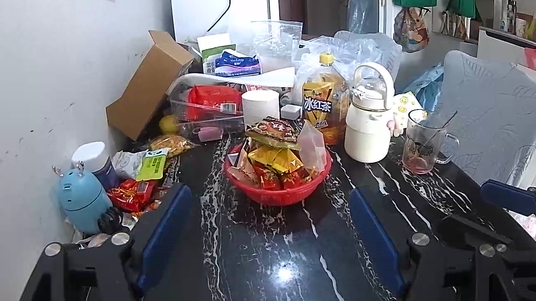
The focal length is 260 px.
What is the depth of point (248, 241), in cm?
34.2
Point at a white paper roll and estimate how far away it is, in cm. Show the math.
Pixel: (259, 104)
Opposite edges: (242, 108), (279, 105)
Apparent size = √((279 − 242)² + (108 − 105)²) = 37 px
True size ≈ 7.4 cm
Depth = focal length × true size ÷ apparent size = 260 × 7.4 ÷ 37 = 52.0 cm
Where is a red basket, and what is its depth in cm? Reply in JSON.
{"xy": [284, 197], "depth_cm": 36.9}
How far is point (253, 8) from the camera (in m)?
1.12
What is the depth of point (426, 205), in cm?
36.2
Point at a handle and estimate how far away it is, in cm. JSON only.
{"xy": [446, 160], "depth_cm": 43.7}
